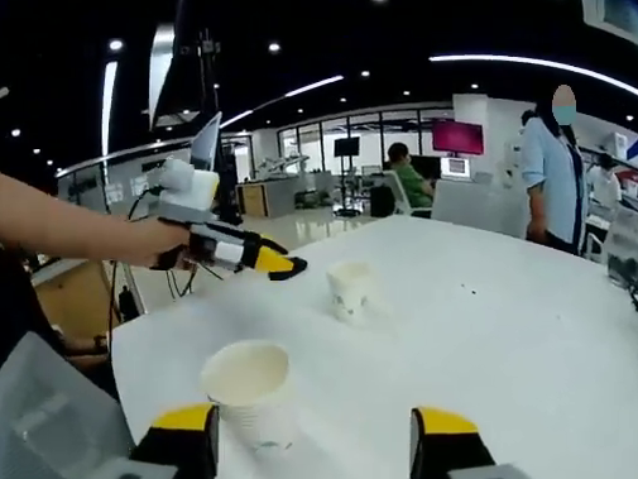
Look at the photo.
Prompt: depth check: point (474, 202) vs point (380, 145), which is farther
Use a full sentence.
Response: Out of point (474, 202) and point (380, 145), the one further from the camera is point (380, 145).

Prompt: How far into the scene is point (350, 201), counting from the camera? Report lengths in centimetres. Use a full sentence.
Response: The camera sees point (350, 201) at a depth of 507 cm.

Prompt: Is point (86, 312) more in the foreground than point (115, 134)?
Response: yes

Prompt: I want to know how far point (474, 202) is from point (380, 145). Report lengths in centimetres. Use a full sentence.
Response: The distance separating point (474, 202) and point (380, 145) is roughly 457 cm.

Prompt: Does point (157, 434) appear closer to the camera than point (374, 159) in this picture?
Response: yes

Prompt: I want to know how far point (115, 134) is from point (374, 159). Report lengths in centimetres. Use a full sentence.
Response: Point (115, 134) and point (374, 159) sit about 540 cm from each other.

